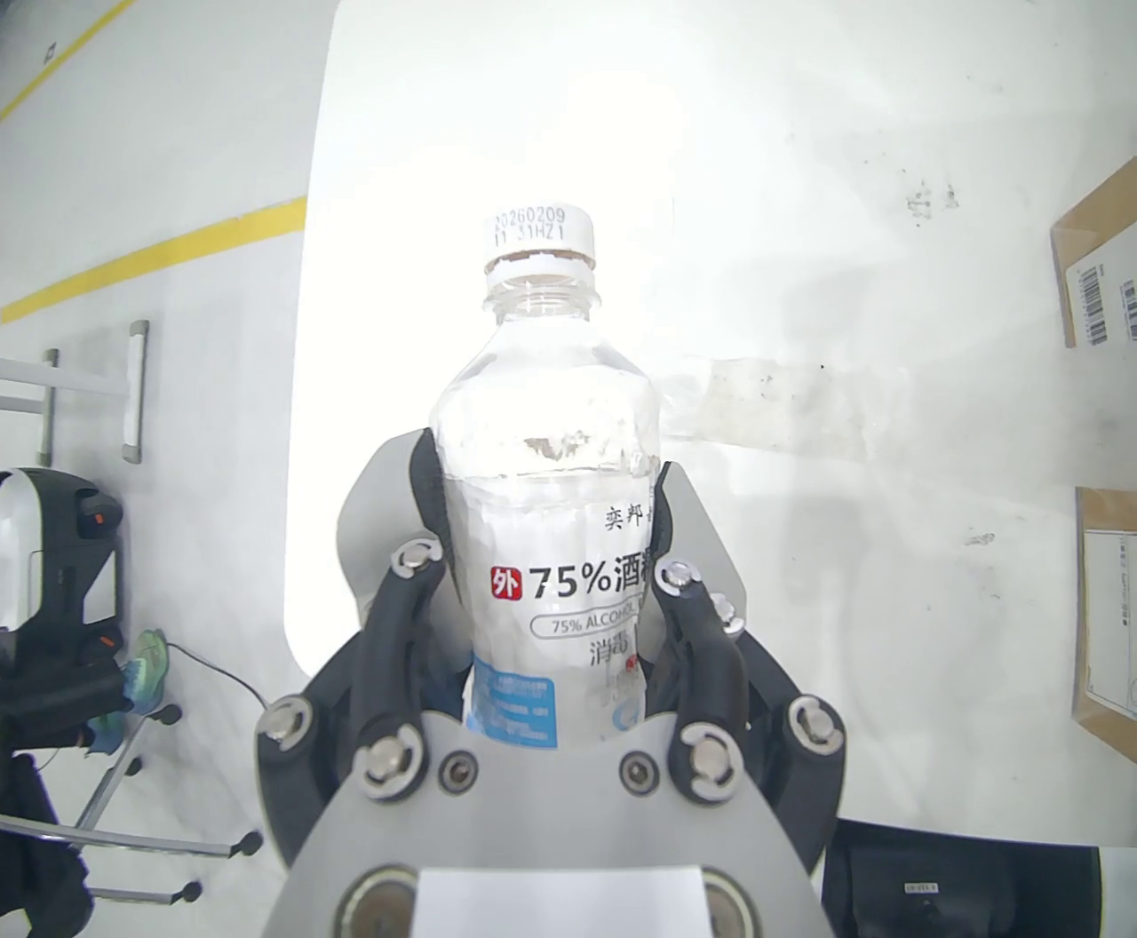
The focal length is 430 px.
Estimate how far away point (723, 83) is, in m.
0.226
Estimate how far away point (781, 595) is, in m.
0.216
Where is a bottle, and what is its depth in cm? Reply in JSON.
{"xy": [546, 431], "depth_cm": 9.4}
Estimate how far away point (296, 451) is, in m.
0.324
